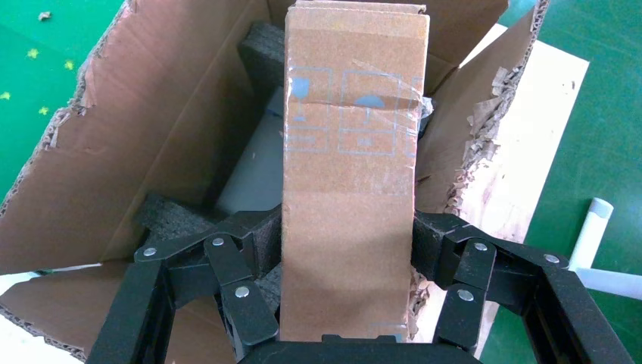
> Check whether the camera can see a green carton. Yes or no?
No.
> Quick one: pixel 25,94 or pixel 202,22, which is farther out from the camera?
Pixel 25,94 is further.
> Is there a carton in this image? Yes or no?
Yes.
